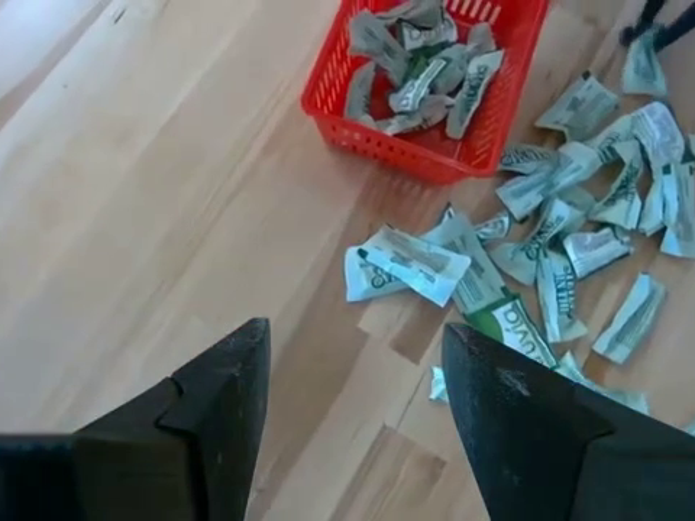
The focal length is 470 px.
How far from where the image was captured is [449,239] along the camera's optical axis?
29.2cm

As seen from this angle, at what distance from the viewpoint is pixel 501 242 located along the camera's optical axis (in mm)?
313

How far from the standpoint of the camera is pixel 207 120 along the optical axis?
0.312 m

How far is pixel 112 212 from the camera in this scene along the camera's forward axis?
0.960 feet

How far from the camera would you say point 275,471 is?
0.269m

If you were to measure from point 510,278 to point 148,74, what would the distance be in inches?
10.98

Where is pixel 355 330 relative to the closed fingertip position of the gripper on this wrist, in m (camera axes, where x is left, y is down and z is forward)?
(-0.001, 0.023, 0.182)

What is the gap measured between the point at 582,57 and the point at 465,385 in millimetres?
335

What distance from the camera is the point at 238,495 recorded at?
87mm

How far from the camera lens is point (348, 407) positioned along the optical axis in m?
0.281

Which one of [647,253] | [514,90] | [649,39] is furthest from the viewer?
[649,39]

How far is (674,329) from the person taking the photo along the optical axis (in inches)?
12.20

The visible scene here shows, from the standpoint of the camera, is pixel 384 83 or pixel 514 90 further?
pixel 384 83

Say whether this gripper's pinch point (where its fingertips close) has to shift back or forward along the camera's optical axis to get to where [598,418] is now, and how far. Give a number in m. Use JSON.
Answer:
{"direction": "back", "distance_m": 0.044}

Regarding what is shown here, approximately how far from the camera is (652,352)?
1.002ft

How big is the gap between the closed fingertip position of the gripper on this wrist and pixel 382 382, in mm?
186

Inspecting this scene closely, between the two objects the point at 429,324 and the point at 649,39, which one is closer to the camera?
the point at 429,324

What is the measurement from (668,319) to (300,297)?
23.7 cm

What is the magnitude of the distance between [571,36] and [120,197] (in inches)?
13.31

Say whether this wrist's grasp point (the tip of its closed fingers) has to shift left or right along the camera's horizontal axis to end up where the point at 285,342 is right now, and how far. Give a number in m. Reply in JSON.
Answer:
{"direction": "left", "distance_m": 0.042}

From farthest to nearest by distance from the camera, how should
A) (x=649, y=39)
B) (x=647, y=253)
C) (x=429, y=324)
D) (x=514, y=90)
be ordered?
(x=649, y=39) → (x=647, y=253) → (x=429, y=324) → (x=514, y=90)

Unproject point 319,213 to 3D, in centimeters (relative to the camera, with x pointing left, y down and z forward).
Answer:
(1.9, -3.0, 30.6)

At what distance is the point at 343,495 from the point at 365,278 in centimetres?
12.8

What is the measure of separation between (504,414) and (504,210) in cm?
25.2

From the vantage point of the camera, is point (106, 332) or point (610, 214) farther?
point (610, 214)

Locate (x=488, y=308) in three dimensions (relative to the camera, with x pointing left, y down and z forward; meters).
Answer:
(-0.087, 0.030, 0.297)

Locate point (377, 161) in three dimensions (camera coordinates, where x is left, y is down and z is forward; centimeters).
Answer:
(-1.9, -6.6, 31.6)
